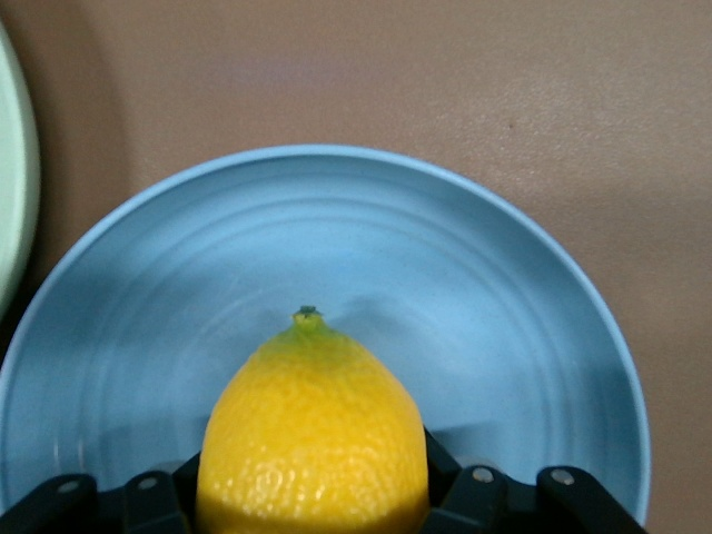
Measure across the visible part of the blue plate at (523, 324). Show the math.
Physical size ≈ 17.4 cm
Opposite edges: (19, 327), (621, 336)
Size in pixels = √((621 - 19)² + (336 - 327)²) = 602 px
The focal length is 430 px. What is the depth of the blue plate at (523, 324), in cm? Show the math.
Distance = focal length × physical size / size in pixels = 430 × 17.4 / 602 = 12.4 cm
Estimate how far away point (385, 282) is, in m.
0.141
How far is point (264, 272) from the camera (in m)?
0.141
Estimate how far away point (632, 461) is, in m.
0.129
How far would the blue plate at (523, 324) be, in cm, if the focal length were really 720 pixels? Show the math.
Distance = focal length × physical size / size in pixels = 720 × 17.4 / 602 = 20.8 cm
